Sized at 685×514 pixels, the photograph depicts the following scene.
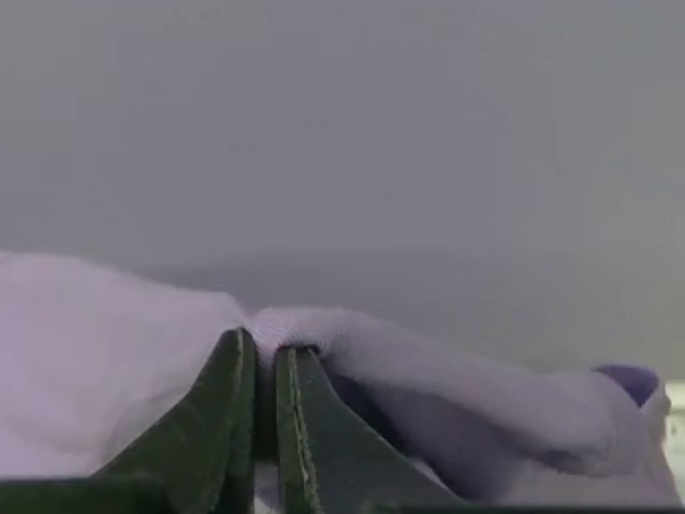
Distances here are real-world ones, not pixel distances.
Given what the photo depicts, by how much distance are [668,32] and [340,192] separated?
193mm

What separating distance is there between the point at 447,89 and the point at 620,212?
13.1 cm

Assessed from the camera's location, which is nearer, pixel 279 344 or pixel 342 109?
pixel 279 344

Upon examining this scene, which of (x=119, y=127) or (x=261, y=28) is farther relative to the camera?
(x=119, y=127)

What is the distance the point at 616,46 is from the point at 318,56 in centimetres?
13.5

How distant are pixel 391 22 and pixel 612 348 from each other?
0.321 metres

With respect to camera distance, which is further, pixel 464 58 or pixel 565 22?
pixel 464 58

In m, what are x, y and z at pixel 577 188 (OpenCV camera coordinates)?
(0.126, -0.037, 0.432)

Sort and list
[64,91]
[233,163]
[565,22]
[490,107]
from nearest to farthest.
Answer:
[565,22], [490,107], [64,91], [233,163]

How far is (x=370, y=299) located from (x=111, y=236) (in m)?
0.188

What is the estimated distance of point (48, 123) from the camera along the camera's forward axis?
443mm

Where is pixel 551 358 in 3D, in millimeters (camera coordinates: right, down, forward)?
(154, 75, 592)

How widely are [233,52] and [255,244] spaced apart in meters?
0.166

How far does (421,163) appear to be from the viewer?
43.1 centimetres

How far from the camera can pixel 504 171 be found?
1.405ft

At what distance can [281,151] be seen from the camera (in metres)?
0.437

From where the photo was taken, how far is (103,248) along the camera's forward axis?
1.807 feet

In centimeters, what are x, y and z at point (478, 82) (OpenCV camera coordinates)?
(6.5, -8.4, 37.9)

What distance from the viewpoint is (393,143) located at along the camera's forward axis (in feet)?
1.381

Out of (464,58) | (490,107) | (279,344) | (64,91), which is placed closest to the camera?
(279,344)

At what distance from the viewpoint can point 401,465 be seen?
87 mm

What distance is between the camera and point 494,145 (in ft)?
1.354

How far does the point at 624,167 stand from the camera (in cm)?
41.4
